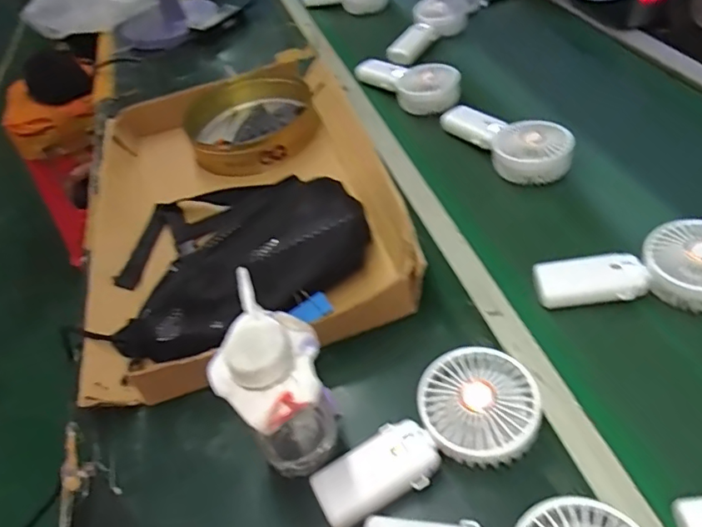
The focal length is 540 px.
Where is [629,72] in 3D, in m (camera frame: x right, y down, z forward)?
(0.429, -0.295, 0.841)

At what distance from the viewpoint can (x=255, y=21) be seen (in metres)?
1.088

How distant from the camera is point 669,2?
0.799 m

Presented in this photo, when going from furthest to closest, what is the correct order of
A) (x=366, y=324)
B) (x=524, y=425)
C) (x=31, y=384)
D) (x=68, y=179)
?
(x=31, y=384)
(x=68, y=179)
(x=366, y=324)
(x=524, y=425)

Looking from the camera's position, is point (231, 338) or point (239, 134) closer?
point (231, 338)

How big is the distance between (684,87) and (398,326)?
2.053 feet

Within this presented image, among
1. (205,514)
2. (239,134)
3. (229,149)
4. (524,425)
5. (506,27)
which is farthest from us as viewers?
(506,27)

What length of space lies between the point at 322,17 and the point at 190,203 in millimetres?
540

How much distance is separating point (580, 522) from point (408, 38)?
0.770 m

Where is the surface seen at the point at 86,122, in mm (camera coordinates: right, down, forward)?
(-603, -319, 1199)

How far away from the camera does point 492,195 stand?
841 mm

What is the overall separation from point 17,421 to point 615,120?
1636 mm

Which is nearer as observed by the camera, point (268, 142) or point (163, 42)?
point (268, 142)

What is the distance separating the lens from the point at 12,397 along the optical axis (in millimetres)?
1483

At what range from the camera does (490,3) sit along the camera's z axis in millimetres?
986

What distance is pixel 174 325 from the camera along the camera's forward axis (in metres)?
0.508

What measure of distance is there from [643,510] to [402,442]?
17.8 cm

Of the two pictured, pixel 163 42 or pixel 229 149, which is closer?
pixel 229 149

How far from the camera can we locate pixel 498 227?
33.16 inches

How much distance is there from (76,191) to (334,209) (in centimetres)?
101.1

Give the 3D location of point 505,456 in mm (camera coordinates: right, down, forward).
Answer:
(111, 139, 390)

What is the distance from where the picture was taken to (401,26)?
0.921 meters

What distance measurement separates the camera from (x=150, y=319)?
515 millimetres
